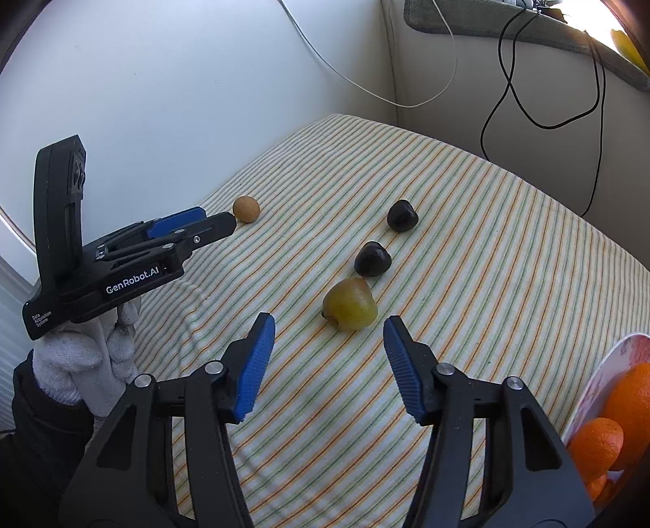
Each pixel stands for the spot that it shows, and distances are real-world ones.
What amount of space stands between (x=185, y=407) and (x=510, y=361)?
165mm

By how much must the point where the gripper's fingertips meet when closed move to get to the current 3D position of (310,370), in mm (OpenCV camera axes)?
(-10, 32, 11)

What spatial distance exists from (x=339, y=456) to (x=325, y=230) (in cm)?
16.3

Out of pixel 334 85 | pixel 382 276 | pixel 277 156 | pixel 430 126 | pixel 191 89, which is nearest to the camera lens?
pixel 382 276

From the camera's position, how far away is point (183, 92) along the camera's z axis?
0.192 metres

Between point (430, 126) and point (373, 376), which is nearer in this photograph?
point (373, 376)

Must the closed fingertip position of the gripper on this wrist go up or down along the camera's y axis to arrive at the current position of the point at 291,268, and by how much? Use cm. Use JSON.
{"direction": "up", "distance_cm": 2.8}

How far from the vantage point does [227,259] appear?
0.206 metres

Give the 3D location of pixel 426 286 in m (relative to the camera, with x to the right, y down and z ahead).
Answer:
(0.066, 0.020, 0.155)

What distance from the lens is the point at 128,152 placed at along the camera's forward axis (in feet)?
0.603

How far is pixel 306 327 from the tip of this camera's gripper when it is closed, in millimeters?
33

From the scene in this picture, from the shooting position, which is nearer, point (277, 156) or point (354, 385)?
point (354, 385)

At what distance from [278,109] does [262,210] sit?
0.525 ft

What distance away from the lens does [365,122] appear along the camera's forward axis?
11.48 inches

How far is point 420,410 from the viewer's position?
62mm

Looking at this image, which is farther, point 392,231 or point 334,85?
point 334,85

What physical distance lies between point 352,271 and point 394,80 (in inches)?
16.96

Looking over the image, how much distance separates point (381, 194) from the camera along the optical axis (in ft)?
0.691

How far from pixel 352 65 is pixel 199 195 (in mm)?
311

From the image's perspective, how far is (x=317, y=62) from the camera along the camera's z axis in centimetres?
27.8

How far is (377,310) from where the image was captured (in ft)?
0.471

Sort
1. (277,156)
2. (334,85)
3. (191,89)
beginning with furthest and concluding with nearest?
(334,85), (277,156), (191,89)

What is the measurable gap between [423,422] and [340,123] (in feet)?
1.096

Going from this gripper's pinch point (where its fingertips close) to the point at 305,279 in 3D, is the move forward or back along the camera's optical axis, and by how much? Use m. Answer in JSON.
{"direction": "forward", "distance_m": 0.049}

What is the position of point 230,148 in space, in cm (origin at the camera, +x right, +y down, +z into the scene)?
(-11.8, -13.5, 27.5)

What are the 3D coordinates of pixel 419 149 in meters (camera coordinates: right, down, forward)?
(0.100, -0.116, 0.239)

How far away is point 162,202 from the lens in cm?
24.5
